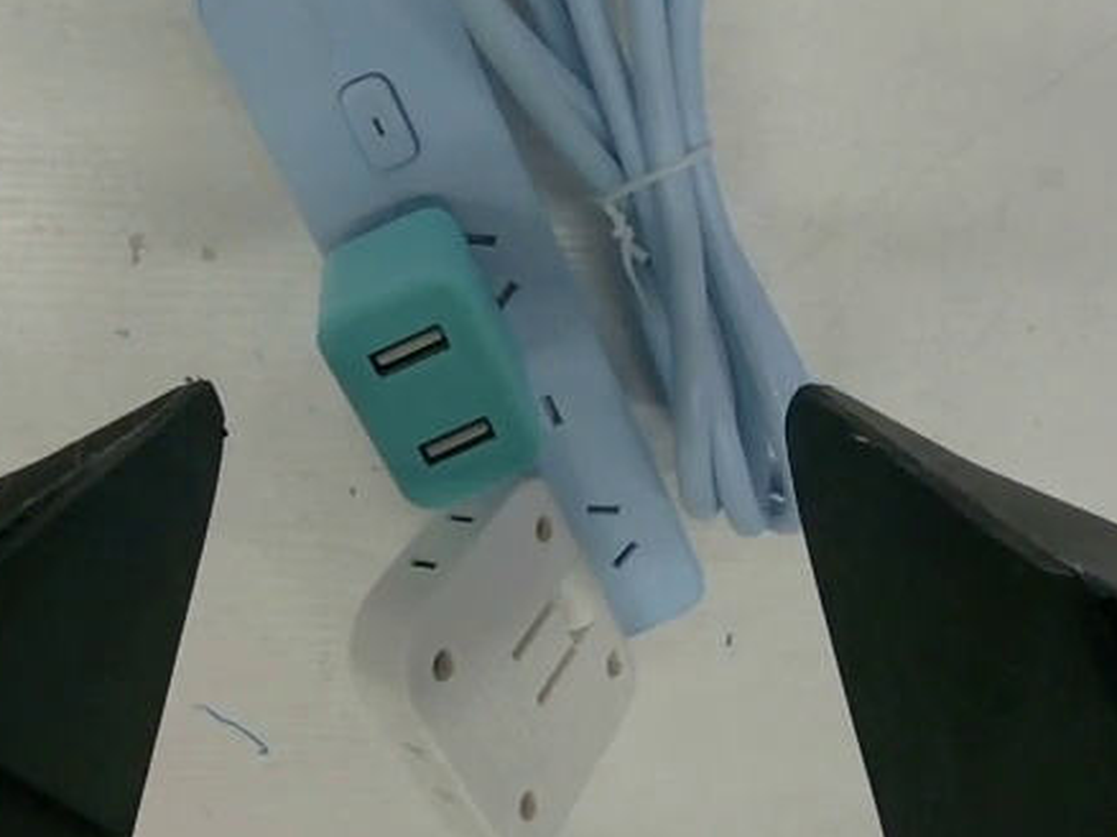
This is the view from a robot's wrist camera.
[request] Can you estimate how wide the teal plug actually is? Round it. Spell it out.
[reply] Three centimetres
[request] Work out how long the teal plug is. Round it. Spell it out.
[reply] Five centimetres
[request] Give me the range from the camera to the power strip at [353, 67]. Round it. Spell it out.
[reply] Nineteen centimetres
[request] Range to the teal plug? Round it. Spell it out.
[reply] Sixteen centimetres
